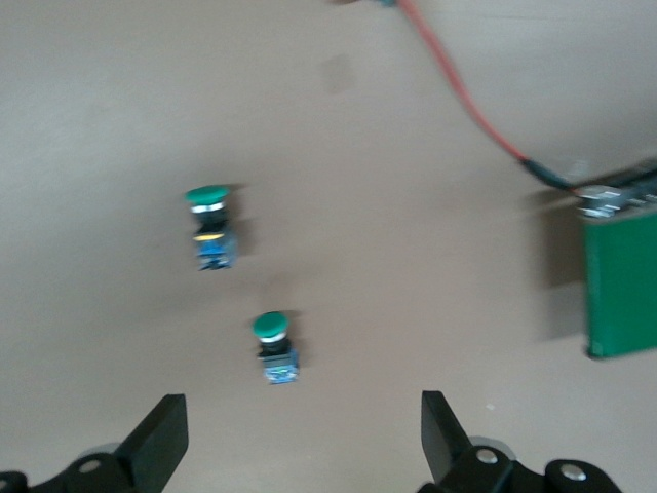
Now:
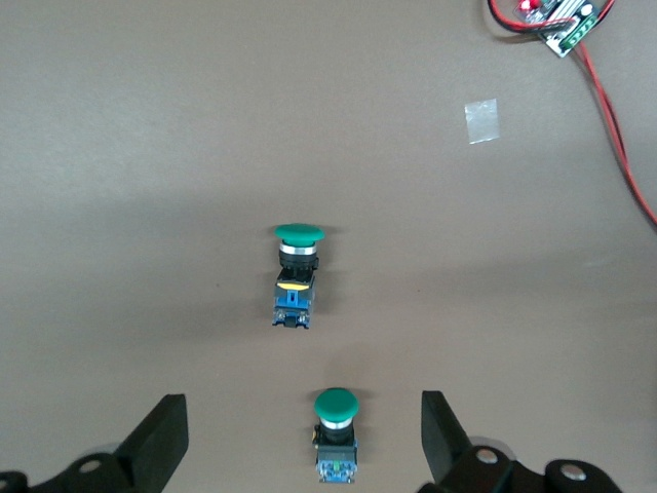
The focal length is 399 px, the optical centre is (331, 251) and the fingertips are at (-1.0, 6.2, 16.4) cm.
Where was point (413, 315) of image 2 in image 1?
[318, 245]
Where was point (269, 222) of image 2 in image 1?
[183, 188]
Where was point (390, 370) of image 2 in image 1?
[310, 291]
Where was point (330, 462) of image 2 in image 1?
[274, 368]
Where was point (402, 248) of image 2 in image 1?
[297, 191]
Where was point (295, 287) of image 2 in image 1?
[210, 237]
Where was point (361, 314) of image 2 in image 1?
[276, 250]
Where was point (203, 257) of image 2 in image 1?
[137, 226]
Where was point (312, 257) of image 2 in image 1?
[221, 211]
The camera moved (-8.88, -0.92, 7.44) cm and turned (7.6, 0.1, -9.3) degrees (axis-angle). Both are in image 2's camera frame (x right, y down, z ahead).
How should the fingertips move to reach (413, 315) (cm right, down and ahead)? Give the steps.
Match in image 1: (318, 245)
Lens distortion: small
With the camera's turn undone = (318, 245) rotated by (-7.6, -0.1, 9.3) degrees = (314, 296)
Disparity in x = 314 − 413 = -99 px
Pixels from centre = 314 − 331 = -17 px
Depth = (focal length × move right − pixels from centre × move ahead) ÷ disparity = (399 × (-8.88) − (-17) × 7.44) ÷ (-99) = (-3543.12 − (-126.48)) ÷ (-99) = -3416.64 ÷ (-99) = 34.5 cm
Right of the camera = (x − centre x) × depth ÷ focal length = (413 − 331) × 34.5 ÷ 399 = 7.1 cm
Down from the camera = (y − centre y) × depth ÷ focal length = (315 − 251) × 34.5 ÷ 399 = 5.5 cm
From the fingertips = (right, down, depth) − fingertips = (7.1, 5.5, 34.5) − (-1.0, 6.2, 16.4) = (8.1, -0.7, 18.1) cm
Would closing now pinch that exact spot? no
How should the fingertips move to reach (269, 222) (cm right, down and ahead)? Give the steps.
Match in image 1: (183, 188)
Lens distortion: small
With the camera's turn undone = (183, 188) rotated by (-7.6, -0.1, 9.3) degrees = (192, 218)
Disparity in x = 192 − 269 = -77 px
Pixels from centre = 192 − 331 = -139 px
Depth = (focal length × move right − pixels from centre × move ahead) ÷ disparity = (399 × (-8.88) − (-139) × 7.44) ÷ (-77) = (-3543.12 − (-1034.16)) ÷ (-77) = -2508.96 ÷ (-77) = 32.6 cm
Right of the camera = (x − centre x) × depth ÷ focal length = (269 − 331) × 32.6 ÷ 399 = -5.1 cm
Down from the camera = (y − centre y) × depth ÷ focal length = (222 − 251) × 32.6 ÷ 399 = -2.4 cm
From the fingertips = (right, down, depth) − fingertips = (-5.1, -2.4, 32.6) − (-1.0, 6.2, 16.4) = (-4.1, -8.6, 16.2) cm
Would closing now pinch that exact spot? no
